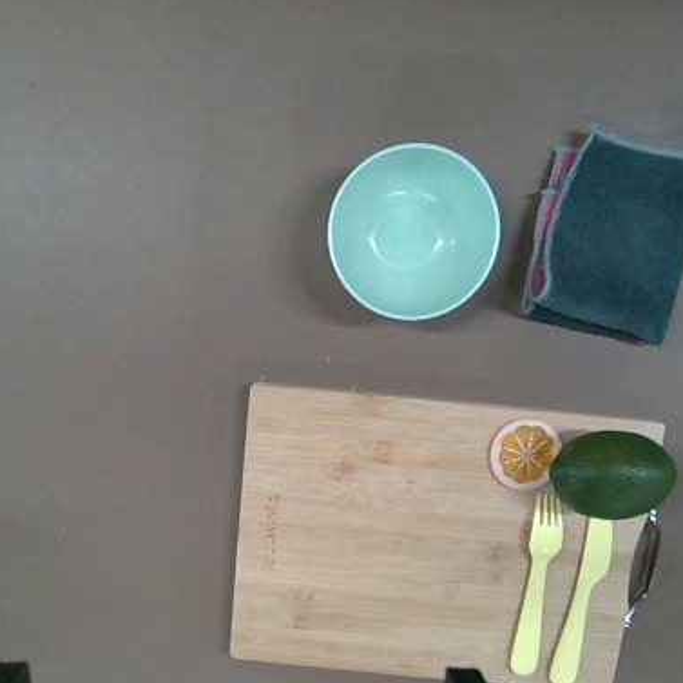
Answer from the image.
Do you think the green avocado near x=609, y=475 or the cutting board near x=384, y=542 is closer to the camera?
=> green avocado
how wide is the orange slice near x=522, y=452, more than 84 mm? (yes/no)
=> no
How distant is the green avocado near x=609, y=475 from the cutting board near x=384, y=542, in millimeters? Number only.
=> 178
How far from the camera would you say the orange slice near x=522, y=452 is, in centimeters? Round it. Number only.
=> 55
